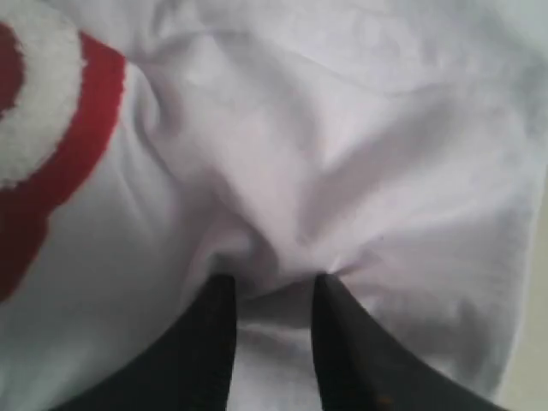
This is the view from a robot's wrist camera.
The shirt located at [342, 128], left or right of the fingertips, and how much? Answer: 0.8 inches right
Along the line the hand is pointing, how far ahead of the fingertips does the shirt located at [342, 128] lie? Answer: about 1.0 inches
Teleop question: on the wrist feed, do I drive up or down to aim at the shirt located at [342, 128]? Answer: up
